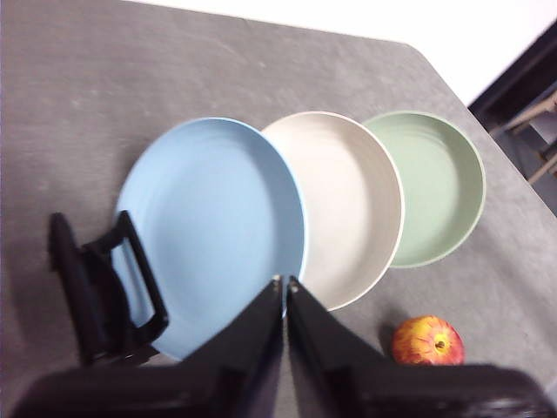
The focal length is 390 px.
fingertips to the blue plate seen at <213, 228> along approach axis: 21 cm.
end effector lateral offset to the blue plate seen at <213, 228>: 6 cm left.
